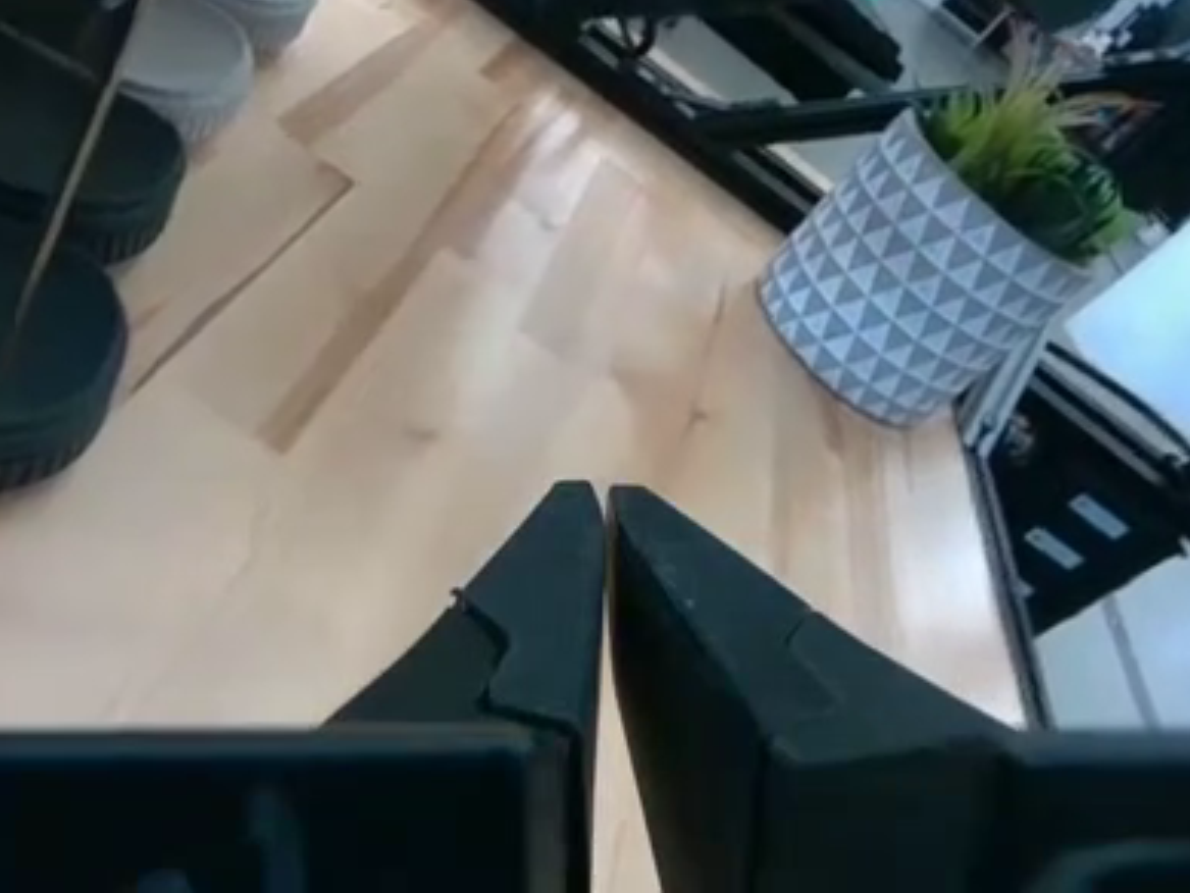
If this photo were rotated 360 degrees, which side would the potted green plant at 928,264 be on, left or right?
right
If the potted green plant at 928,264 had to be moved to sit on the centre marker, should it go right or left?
left
